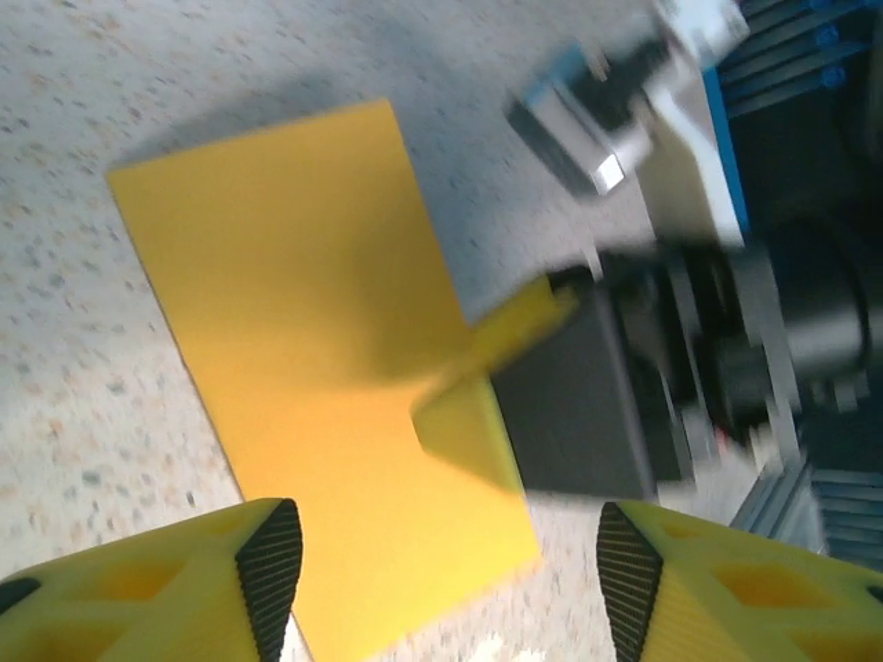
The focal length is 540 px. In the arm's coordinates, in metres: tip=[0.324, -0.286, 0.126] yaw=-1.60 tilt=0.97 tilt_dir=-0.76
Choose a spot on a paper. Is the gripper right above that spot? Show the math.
Paper: pixel (286, 244)
Where the gripper would land: (207, 480)
Error right in the image ≈ 0.015 m
Error up in the image ≈ 0.080 m
Image right, in the arm's axes = (cos(yaw), sin(yaw)) = (cos(-1.60), sin(-1.60)) = (-0.029, -1.000)
Image up, in the arm's axes = (-sin(yaw), cos(yaw)) = (1.000, -0.029)
Move = error right * image right + error up * image up = 0.015 * (-0.029, -1.000) + 0.080 * (1.000, -0.029) = (0.080, -0.017) m
Target = tip + move = (0.324, -0.286) + (0.080, -0.017) = (0.404, -0.303) m
Length of the move = sqrt(0.080^2 + (-0.017)^2) = 0.082 m
Lined up (within 0.02 m)? 0.082 >= 0.02, so no
